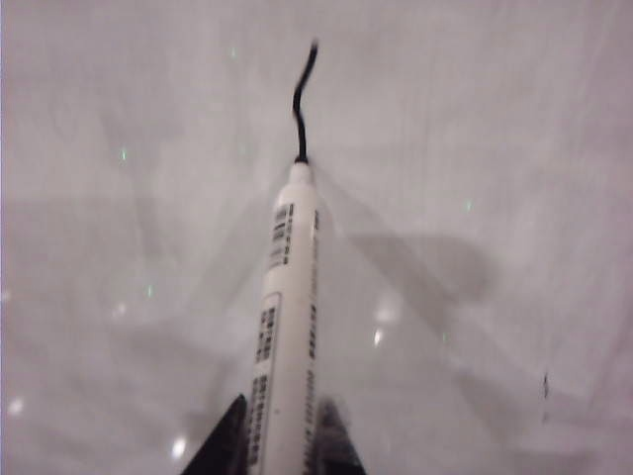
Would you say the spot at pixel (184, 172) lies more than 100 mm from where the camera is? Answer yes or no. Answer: yes
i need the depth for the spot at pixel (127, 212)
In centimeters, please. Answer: It's roughly 18.2 cm from the lens.
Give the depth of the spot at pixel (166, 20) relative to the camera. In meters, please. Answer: The camera is 0.148 m from the spot at pixel (166, 20).
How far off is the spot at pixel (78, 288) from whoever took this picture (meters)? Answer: Estimated at 0.204 m.
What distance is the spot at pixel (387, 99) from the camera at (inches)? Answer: Somewhere near 5.7 in.
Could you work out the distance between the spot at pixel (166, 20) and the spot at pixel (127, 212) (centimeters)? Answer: My estimate is 7.5 cm.
